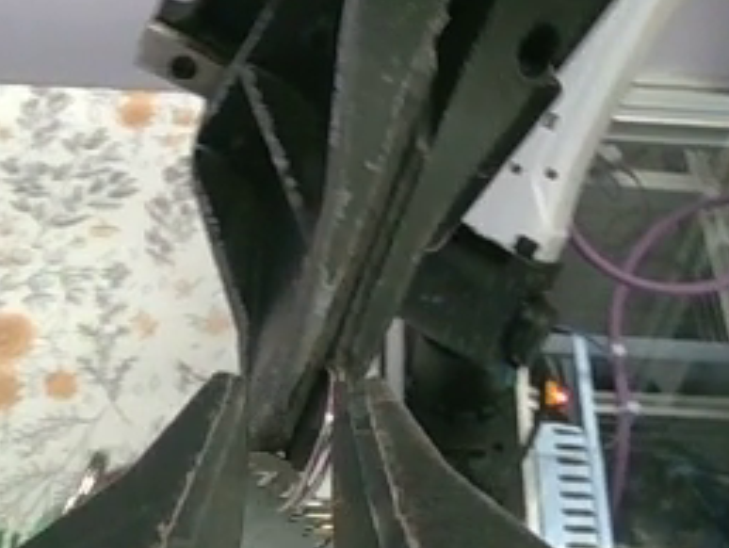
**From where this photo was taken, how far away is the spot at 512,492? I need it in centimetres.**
64.9

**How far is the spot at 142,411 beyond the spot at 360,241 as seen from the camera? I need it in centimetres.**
49.4

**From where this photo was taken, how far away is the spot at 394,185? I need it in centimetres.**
18.1

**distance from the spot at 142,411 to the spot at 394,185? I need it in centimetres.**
51.9

